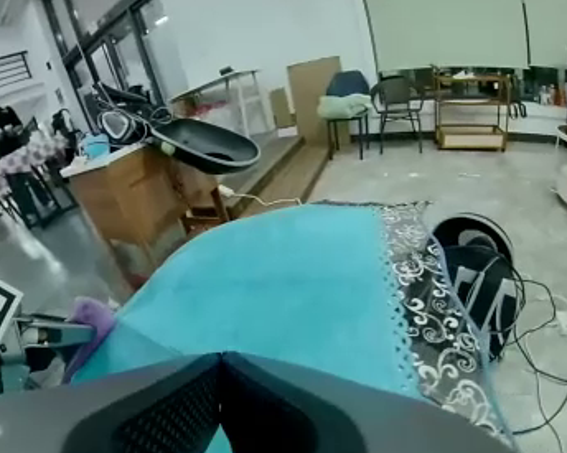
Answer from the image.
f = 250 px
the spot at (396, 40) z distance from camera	231.2 cm.
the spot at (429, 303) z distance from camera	20.8 cm.
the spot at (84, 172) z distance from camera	77.2 cm.
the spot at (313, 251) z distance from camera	29.9 cm.
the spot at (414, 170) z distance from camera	201.0 cm.
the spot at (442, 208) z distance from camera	148.2 cm.
